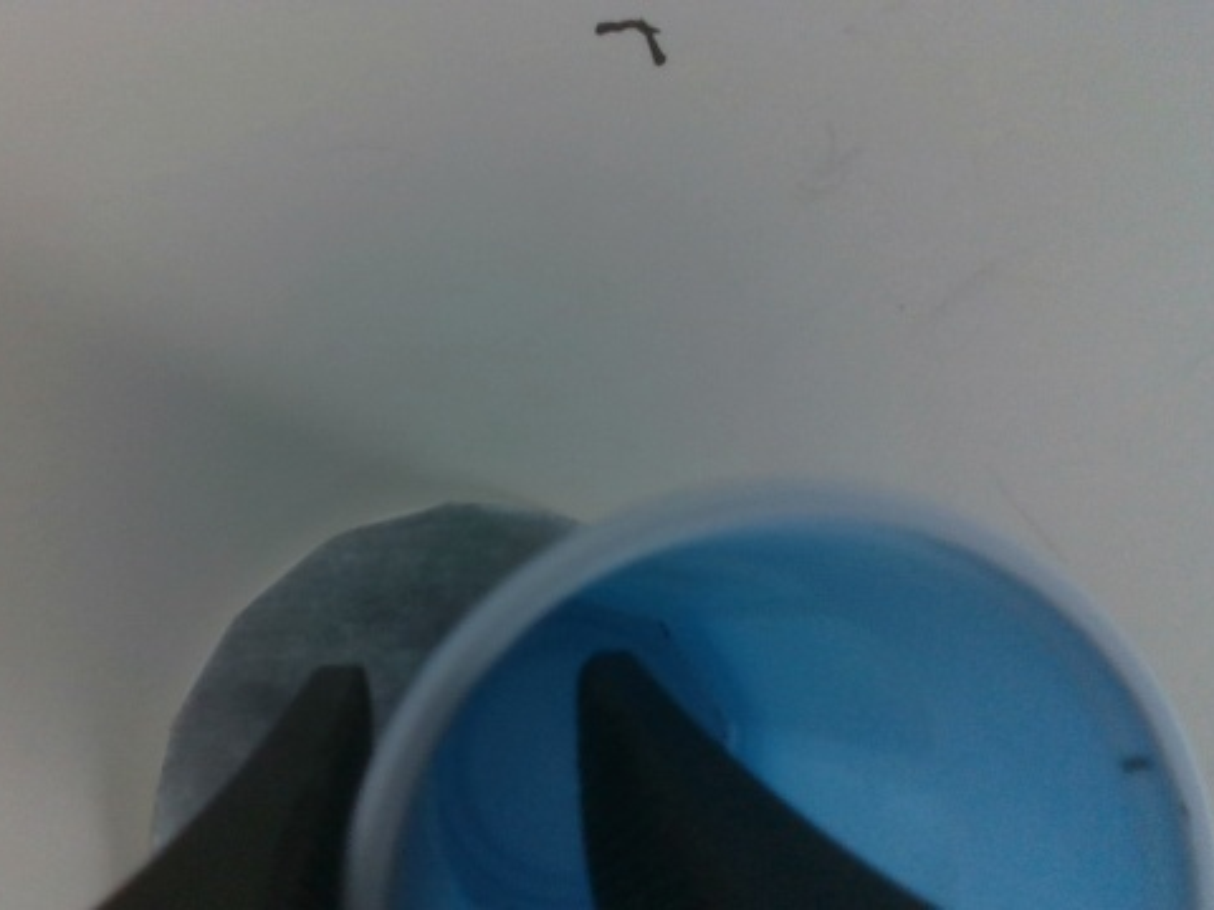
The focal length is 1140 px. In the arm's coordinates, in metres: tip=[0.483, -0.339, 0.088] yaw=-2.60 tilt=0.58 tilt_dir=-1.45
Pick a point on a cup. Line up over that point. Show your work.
Cup: at (830, 683)
Spot straight below the gripper: (395, 724)
Offset right in the picture ≈ 0.065 m
Offset up in the picture ≈ 0.004 m
Picture right, in the arm's axes = (cos(yaw), sin(yaw)) = (cos(-2.60), sin(-2.60)) = (-0.857, -0.516)
Picture up, in the arm's axes = (-sin(yaw), cos(yaw)) = (0.516, -0.857)
Move = offset right · picture right + offset up · picture up = 0.065 · (-0.857, -0.516) + 0.004 · (0.516, -0.857) = (-0.054, -0.037) m
Target = tip + move = (0.483, -0.339) + (-0.054, -0.037) = (0.429, -0.376) m
Distance to move = √((-0.054)² + (-0.037)²) = 0.065 m
Lined up before the move (within 0.02 m)? 0.065 ≥ 0.02, so no
